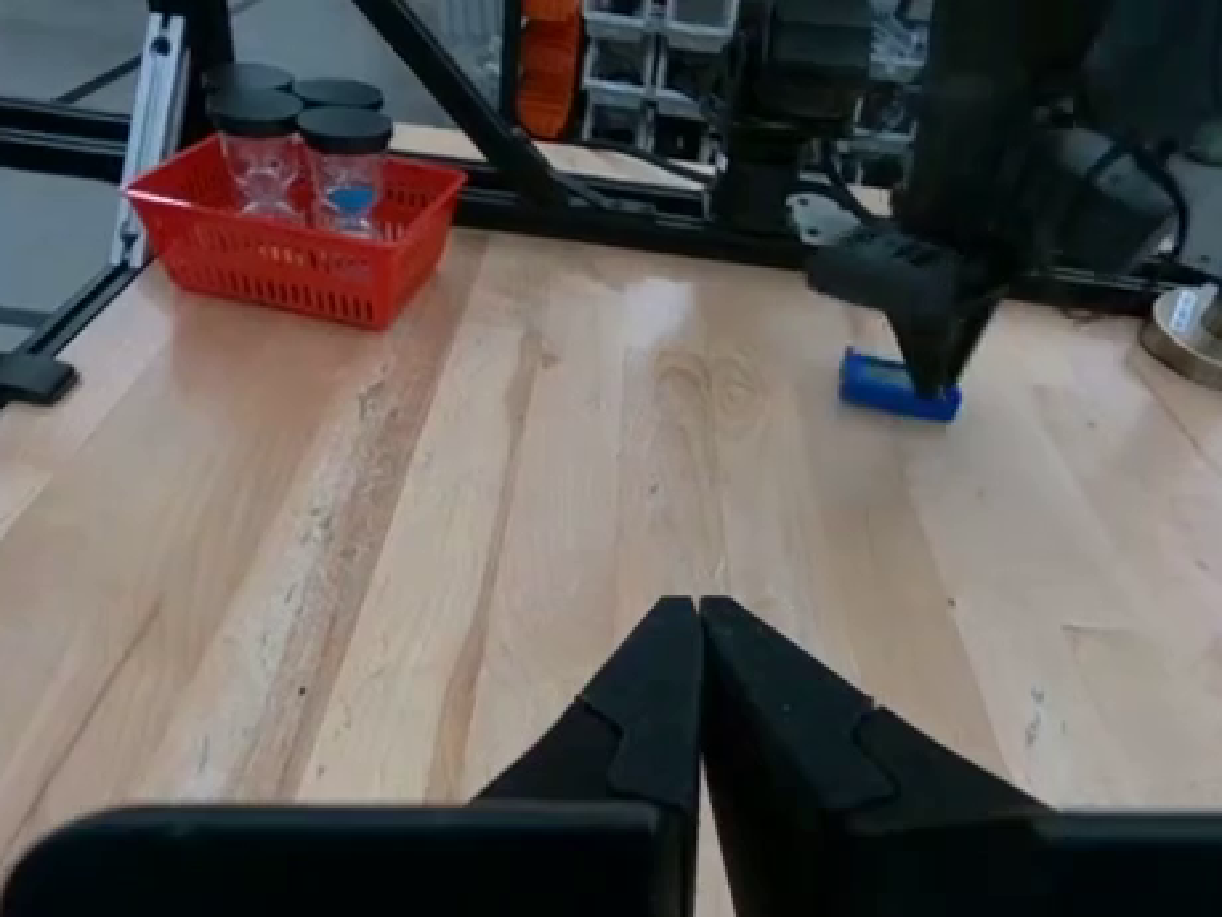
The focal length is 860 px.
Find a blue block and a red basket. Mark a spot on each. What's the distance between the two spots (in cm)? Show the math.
Blue block: at (875, 376), depth ≈ 46.4 cm
Red basket: at (336, 277), depth ≈ 45.0 cm
Gap across the image ≈ 29.1 cm
Depth gap = 46.4 - 45.0 = 1.4 cm
Total distance = √(gap across the image² + depth gap²) = √(29.1² + 1.4²) = 29.1 cm
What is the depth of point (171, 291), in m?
0.48
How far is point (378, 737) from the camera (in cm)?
28.0
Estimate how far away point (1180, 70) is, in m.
0.28
